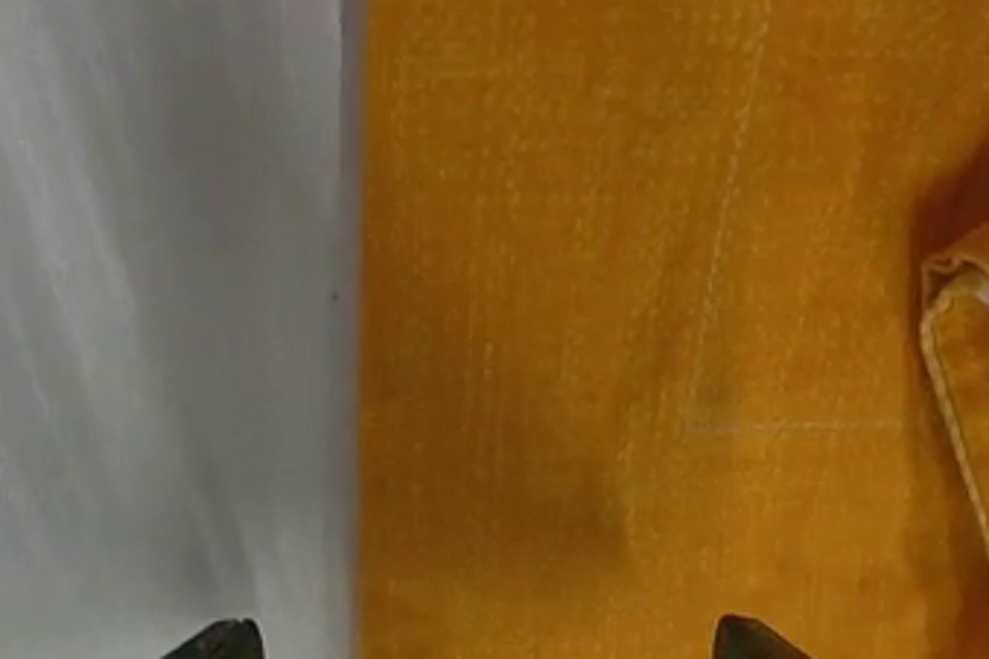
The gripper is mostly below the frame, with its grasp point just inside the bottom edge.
Side offset from my fingertips to the cloth at (783, 109)? Tell me briefly. 37 mm to the right, approximately.
how far ahead along the gripper direction is the cloth at (783, 109)
Tell me briefly. 47 mm forward.
